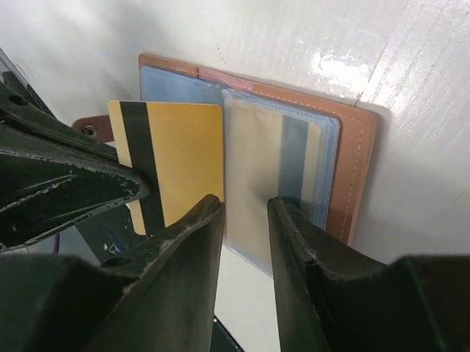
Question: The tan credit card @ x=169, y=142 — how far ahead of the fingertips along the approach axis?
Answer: about 2.8 centimetres

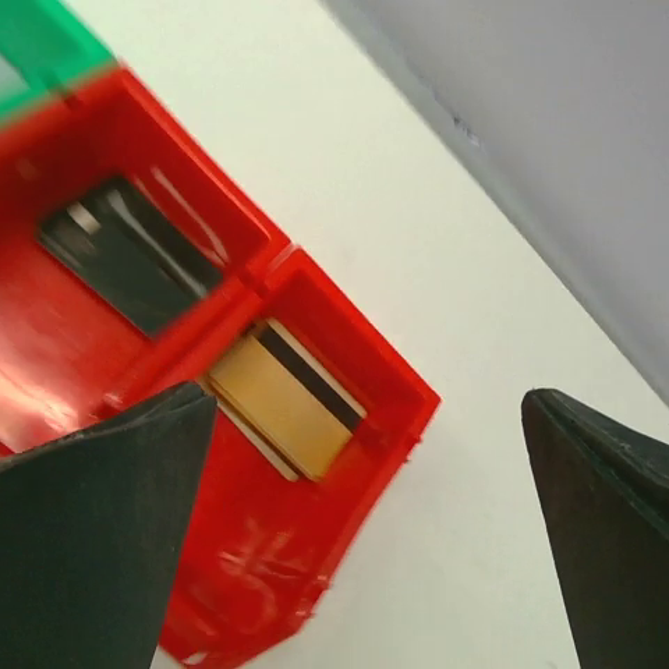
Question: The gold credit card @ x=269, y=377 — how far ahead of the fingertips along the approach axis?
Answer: about 10.6 centimetres

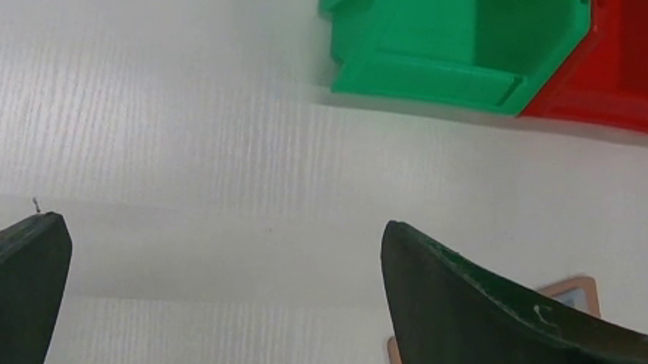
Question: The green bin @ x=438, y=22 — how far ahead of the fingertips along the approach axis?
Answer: about 21.5 centimetres

